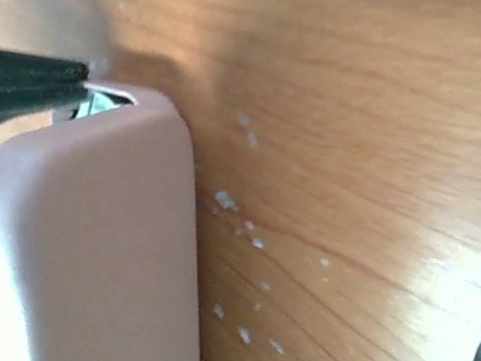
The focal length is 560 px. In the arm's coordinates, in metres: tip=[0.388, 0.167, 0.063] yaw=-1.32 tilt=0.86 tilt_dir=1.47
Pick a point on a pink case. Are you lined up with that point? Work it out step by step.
Pink case: pixel (83, 272)
Going straight down, the gripper lands at: (386, 247)
Error right in the picture ~ -0.043 m
Error up in the picture ~ -0.003 m
Picture right, in the arm's axes = (cos(yaw), sin(yaw)) = (cos(-1.32), sin(-1.32)) = (0.248, -0.969)
Picture up, in the arm's axes = (-sin(yaw), cos(yaw)) = (0.969, 0.248)
Move = error right * picture right + error up * picture up = -0.043 * (0.248, -0.969) + (-0.003) * (0.969, 0.248) = (-0.014, 0.041) m
Target = tip + move = (0.388, 0.167) + (-0.014, 0.041) = (0.374, 0.208) m
Distance to move = sqrt((-0.014)**2 + 0.041**2) = 0.043 m
Lined up (within 0.02 m)? 0.043 >= 0.02, so no
